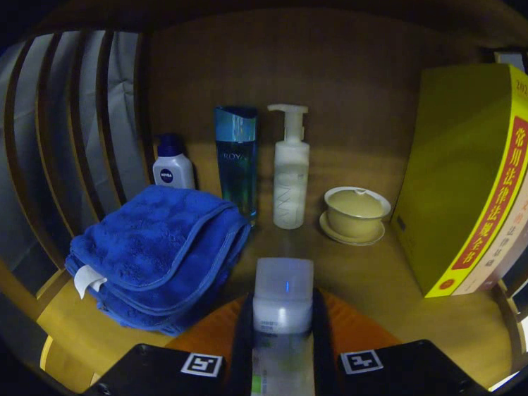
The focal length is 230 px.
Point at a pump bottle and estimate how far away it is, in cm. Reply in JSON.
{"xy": [290, 169], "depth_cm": 27.8}
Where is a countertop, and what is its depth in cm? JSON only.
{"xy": [390, 289], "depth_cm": 21.8}
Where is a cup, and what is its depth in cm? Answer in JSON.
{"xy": [355, 214], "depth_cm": 25.5}
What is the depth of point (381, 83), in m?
0.24
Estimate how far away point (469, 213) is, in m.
0.15
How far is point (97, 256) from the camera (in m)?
0.16
